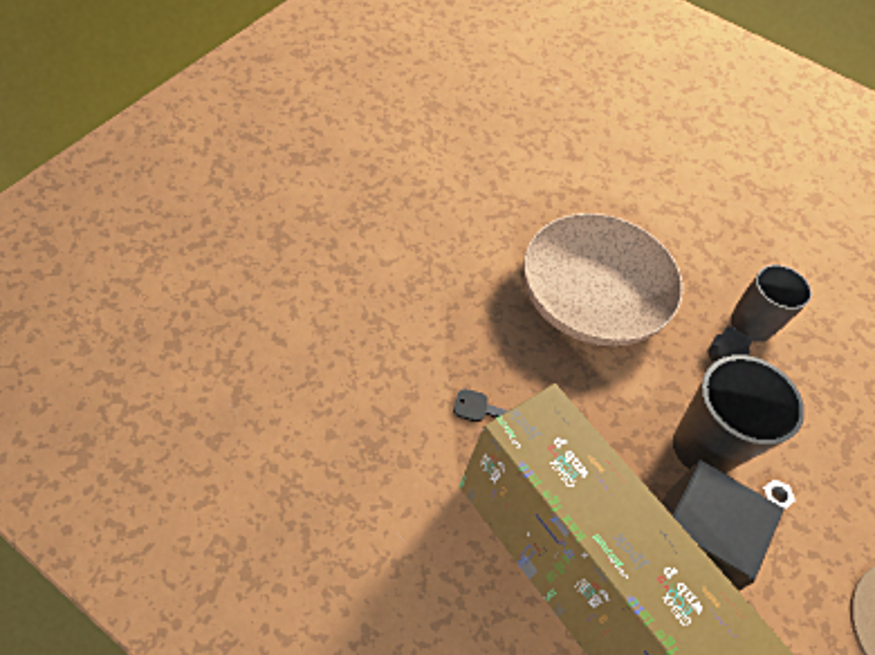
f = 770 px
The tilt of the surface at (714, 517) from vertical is 90°.
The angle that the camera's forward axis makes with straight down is 35°.
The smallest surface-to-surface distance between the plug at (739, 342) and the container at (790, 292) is 0.8 cm.
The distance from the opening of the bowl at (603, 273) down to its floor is 2.8 cm.
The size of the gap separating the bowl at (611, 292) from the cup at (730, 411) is 5.9 cm.
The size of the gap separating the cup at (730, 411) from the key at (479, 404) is 11.3 cm.
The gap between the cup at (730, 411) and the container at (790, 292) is 7.9 cm.
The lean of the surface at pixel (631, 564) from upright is 90°.
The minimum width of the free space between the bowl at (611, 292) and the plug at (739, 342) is 3.9 cm.
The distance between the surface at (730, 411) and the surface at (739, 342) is 7.1 cm.
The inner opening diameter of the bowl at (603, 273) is 12.3 cm.
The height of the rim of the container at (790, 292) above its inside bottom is 4.8 cm.
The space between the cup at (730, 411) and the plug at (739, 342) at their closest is 4.8 cm.
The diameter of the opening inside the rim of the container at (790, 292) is 3.9 cm.
